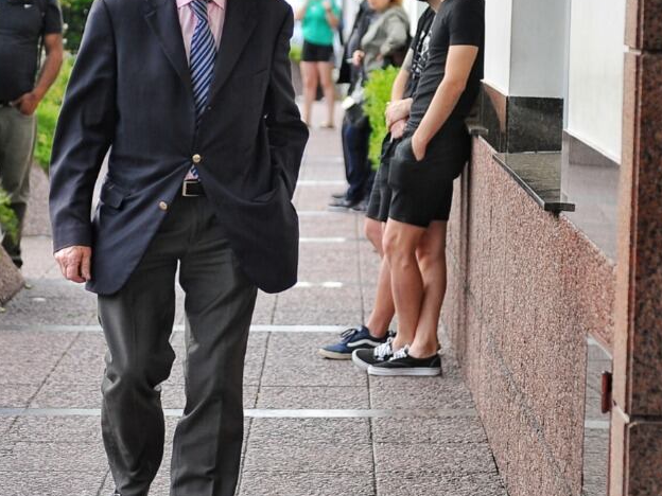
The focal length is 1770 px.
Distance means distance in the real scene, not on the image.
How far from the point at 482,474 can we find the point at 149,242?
1.91 m

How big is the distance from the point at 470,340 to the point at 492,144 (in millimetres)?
891

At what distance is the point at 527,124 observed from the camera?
623 centimetres

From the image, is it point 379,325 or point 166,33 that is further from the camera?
point 379,325

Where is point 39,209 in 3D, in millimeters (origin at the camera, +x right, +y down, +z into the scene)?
(-2156, -286, 13061)

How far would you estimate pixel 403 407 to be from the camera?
7093 mm

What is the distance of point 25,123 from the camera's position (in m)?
10.3

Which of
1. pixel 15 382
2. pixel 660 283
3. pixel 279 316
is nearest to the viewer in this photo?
pixel 660 283

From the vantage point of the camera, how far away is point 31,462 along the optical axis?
6.11m

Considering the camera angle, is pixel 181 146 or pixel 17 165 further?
pixel 17 165

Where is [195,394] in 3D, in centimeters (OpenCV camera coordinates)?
(-36, 39, 476)

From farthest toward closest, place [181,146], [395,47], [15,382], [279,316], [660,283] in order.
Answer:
[395,47] > [279,316] > [15,382] > [181,146] > [660,283]

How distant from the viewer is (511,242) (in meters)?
5.90

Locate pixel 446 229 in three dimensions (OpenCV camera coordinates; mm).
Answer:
(508, -82, 7837)

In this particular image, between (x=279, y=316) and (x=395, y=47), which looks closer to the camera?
(x=279, y=316)

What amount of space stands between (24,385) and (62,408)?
19.8 inches

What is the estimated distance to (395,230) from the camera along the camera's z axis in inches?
300

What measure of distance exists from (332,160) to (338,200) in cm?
415

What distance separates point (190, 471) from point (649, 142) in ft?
5.91

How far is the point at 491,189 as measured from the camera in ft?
21.6

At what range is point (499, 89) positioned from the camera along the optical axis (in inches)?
274

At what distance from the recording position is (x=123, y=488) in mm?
4886

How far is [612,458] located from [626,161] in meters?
0.65
